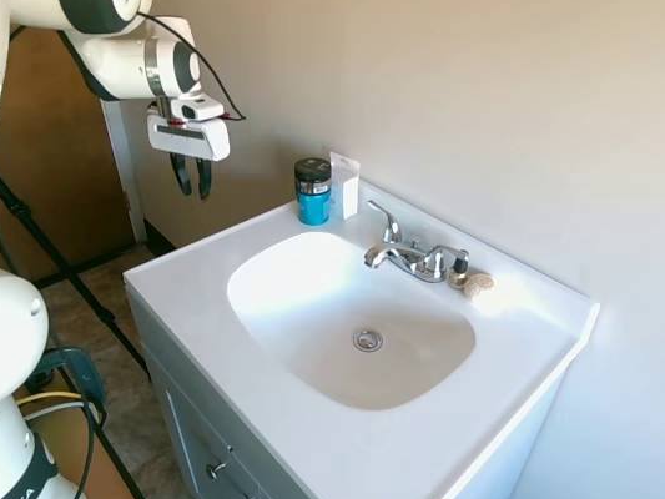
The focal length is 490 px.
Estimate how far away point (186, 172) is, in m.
1.022
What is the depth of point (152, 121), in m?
0.988
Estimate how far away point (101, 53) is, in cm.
76.6
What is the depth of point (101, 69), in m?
0.771
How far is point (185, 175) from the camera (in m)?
1.021
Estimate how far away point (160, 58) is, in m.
0.787
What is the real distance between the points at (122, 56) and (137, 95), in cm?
6.4
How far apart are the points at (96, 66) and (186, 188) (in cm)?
32.5
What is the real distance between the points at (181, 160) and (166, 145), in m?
0.041
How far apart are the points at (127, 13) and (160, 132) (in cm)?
57.2
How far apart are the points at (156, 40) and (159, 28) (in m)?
0.045
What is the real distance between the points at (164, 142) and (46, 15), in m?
0.577
